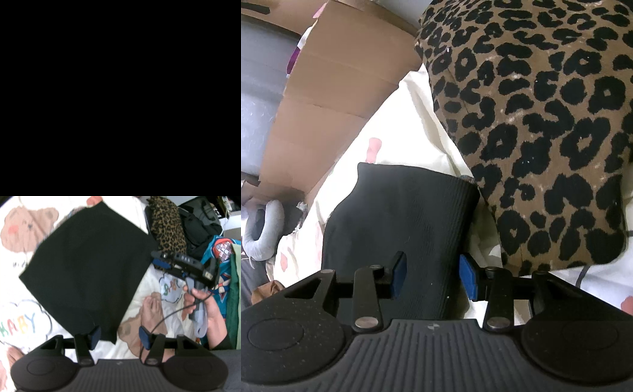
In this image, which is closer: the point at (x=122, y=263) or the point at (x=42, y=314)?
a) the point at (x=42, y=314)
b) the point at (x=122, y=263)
a) the point at (x=42, y=314)
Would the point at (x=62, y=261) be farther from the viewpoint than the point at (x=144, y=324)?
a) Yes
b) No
b) No
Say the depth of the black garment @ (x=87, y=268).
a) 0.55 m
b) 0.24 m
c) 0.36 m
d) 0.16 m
b) 0.24 m
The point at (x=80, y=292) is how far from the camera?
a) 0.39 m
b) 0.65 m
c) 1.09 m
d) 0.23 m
d) 0.23 m
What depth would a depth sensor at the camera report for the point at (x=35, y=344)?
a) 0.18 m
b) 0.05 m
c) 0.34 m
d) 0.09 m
a) 0.18 m
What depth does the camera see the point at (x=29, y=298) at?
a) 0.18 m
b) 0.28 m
a) 0.18 m
